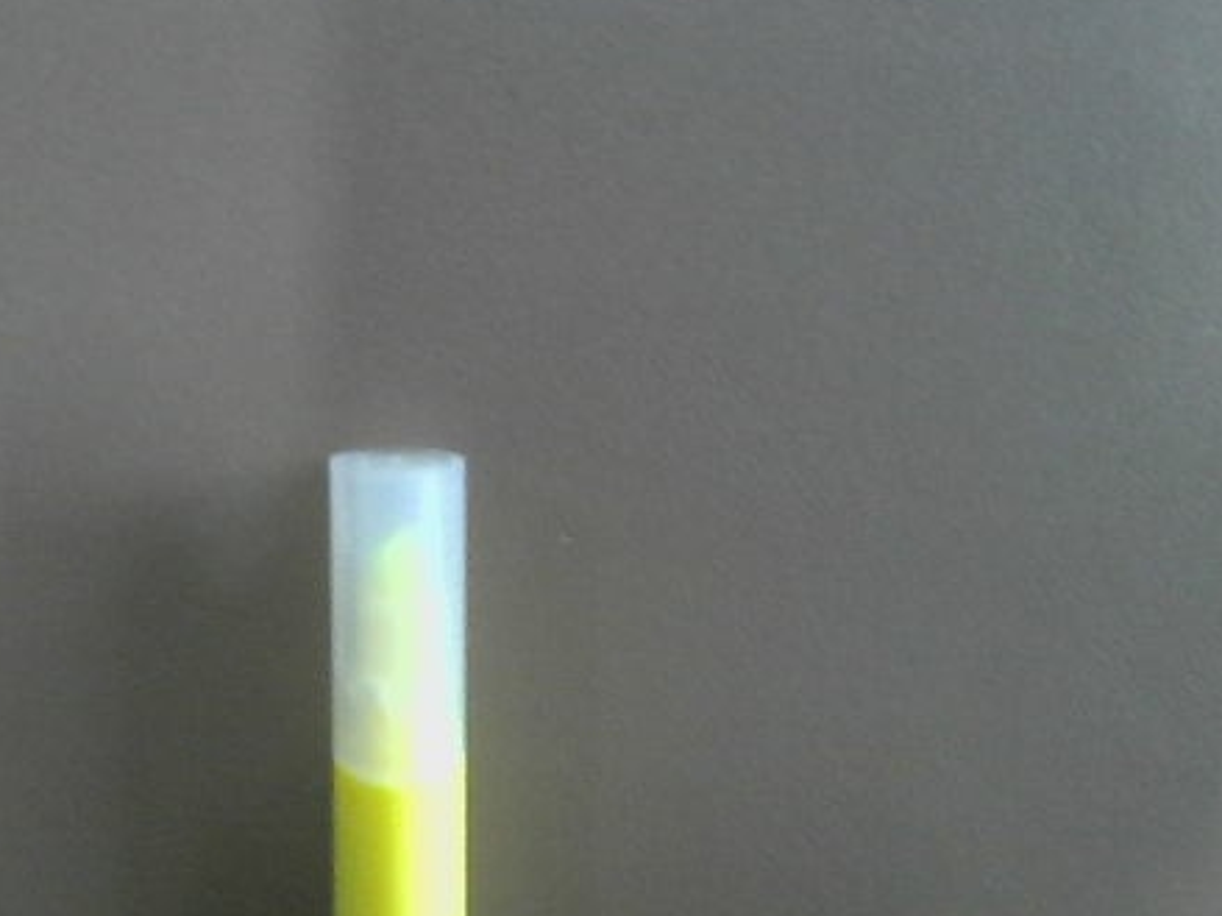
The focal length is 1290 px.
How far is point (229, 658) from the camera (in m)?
0.159
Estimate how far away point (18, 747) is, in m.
0.159
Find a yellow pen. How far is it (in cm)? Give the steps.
Location: (393, 499)
Endpoints: (334, 750), (462, 750)
Apparent size = 462 - 334 = 128 px
Physical size ≈ 1.5 cm
Depth = focal length · physical size / apparent size = 1290 · 1.5 / 128 = 15.1 cm
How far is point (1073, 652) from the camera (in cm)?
16.1
